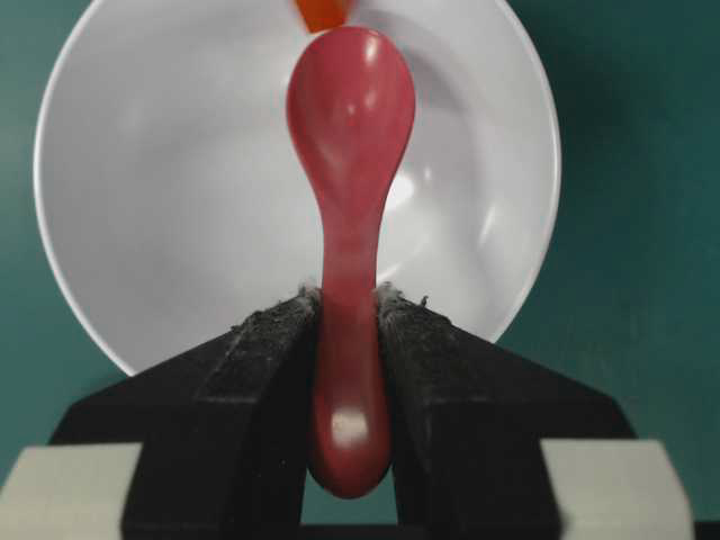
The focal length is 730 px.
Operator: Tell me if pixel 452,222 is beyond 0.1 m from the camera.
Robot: yes
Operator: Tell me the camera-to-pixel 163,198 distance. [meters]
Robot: 0.256 m
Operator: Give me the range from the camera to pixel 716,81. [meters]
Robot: 0.260 m
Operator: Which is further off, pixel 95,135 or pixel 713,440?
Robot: pixel 713,440
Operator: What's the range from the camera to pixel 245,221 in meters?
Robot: 0.267 m
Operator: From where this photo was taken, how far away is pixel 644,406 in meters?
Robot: 0.269 m
